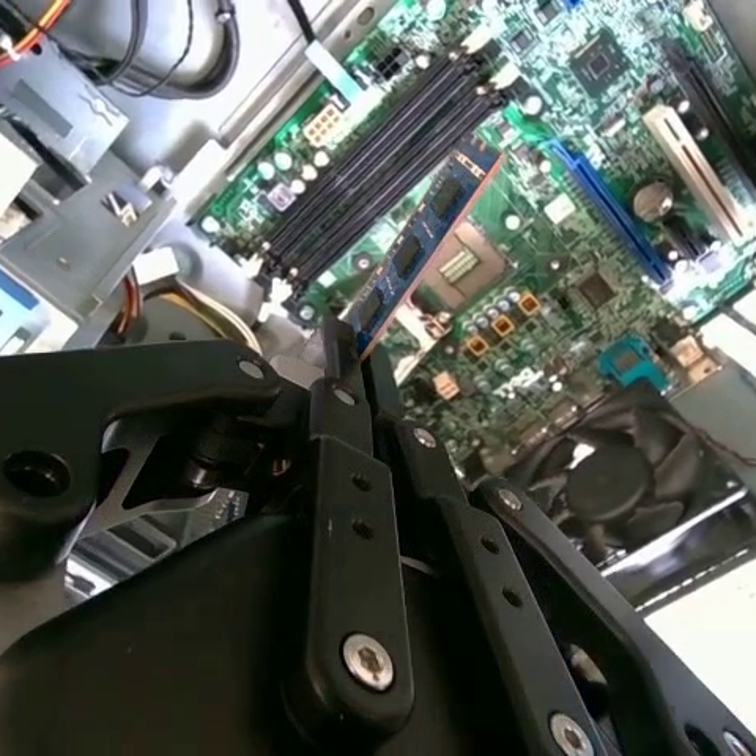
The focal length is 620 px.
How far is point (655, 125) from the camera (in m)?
0.296
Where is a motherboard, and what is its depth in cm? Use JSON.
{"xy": [649, 188], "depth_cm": 31.8}
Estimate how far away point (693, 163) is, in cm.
30.5
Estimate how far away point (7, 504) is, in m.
0.064
